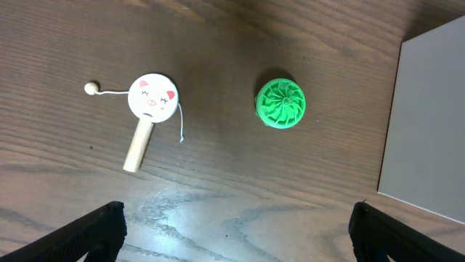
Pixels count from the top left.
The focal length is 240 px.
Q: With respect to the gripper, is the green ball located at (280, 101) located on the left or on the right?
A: Right
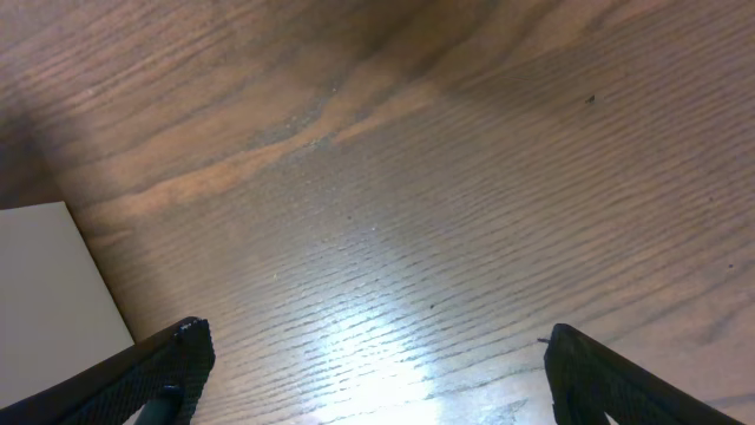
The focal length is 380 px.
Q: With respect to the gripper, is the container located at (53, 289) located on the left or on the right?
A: Left
